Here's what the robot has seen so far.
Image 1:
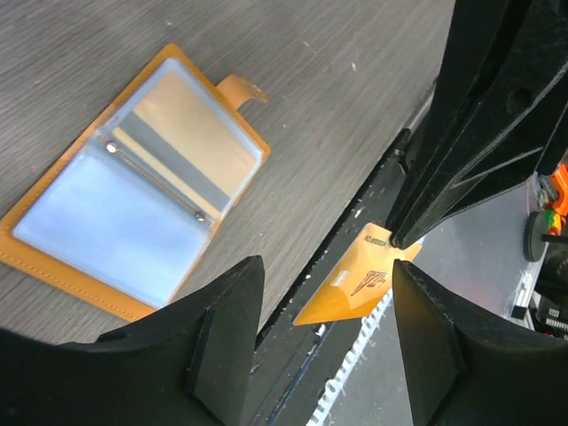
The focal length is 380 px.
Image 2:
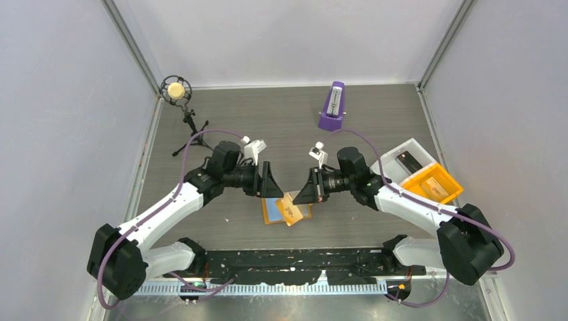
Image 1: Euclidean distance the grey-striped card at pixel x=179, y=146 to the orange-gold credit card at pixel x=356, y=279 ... 15.3 centimetres
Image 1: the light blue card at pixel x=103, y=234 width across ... 6.3 centimetres
